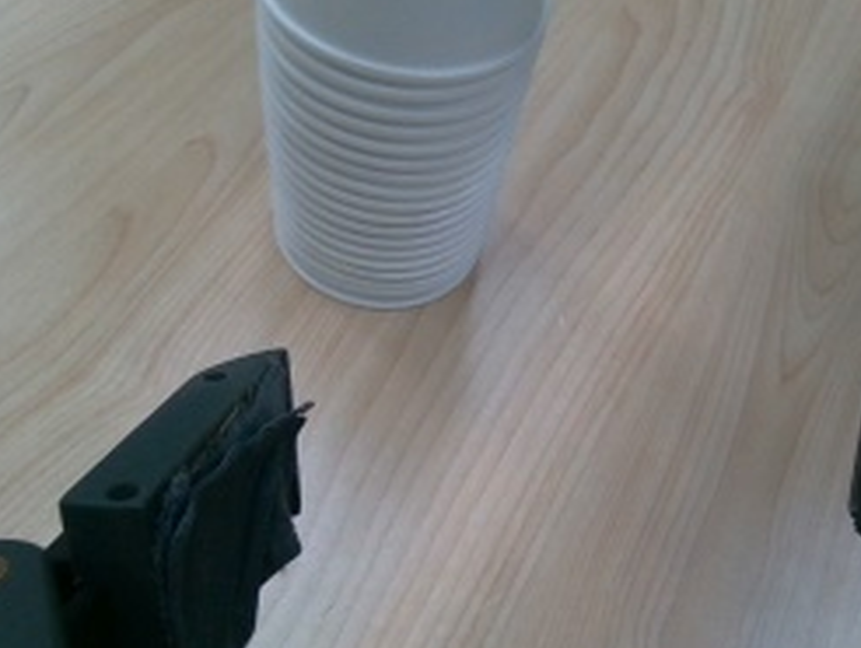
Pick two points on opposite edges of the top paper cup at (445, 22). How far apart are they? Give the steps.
Physical span: about 5.9 cm
Edge pixels: (285, 22), (540, 22)
Span in pixels = 540 - 285 = 255 px
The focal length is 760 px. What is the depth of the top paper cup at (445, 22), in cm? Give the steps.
Distance from the camera = focal length * physical span / span in pixels = 760 * 5.9 / 255 = 17.6 cm
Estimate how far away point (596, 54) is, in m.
0.337
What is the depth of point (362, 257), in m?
0.229
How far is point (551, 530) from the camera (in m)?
0.226
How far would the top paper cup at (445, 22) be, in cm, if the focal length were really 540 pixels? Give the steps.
Distance from the camera = focal length * physical span / span in pixels = 540 * 5.9 / 255 = 12.5 cm
